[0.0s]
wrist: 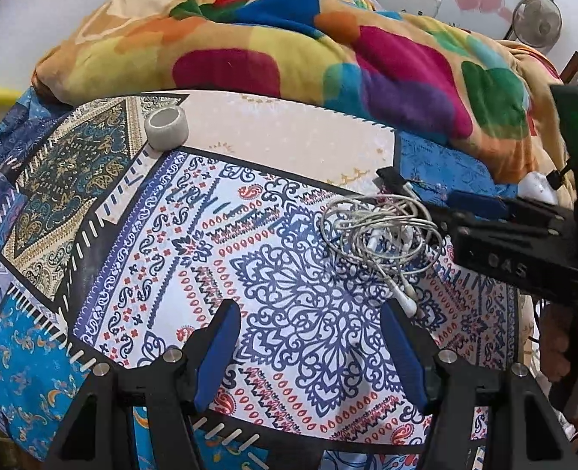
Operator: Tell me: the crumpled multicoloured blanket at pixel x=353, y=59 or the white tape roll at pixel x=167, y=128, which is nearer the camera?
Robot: the white tape roll
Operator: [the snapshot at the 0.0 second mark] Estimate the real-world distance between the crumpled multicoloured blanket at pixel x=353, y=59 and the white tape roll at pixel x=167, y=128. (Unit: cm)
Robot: 23.3 centimetres
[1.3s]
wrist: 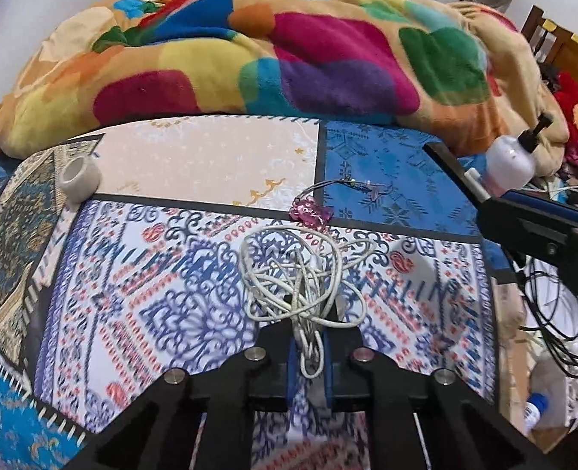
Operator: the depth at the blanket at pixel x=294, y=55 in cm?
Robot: 24.1 centimetres
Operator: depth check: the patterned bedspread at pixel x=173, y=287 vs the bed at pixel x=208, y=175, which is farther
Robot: the bed
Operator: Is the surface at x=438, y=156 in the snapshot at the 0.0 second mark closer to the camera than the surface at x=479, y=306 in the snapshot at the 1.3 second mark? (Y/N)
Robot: N
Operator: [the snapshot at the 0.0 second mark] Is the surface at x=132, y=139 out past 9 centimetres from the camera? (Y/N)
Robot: Y
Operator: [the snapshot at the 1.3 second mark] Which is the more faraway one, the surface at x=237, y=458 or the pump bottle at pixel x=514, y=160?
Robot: the pump bottle at pixel x=514, y=160
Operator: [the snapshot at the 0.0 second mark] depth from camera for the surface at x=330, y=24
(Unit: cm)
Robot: 26.8 centimetres
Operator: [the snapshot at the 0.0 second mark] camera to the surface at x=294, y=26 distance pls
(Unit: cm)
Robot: 27.8 centimetres
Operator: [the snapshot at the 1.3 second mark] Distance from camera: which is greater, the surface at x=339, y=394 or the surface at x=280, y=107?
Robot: the surface at x=280, y=107
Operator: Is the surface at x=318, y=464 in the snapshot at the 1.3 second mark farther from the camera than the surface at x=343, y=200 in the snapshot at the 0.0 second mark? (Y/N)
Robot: N
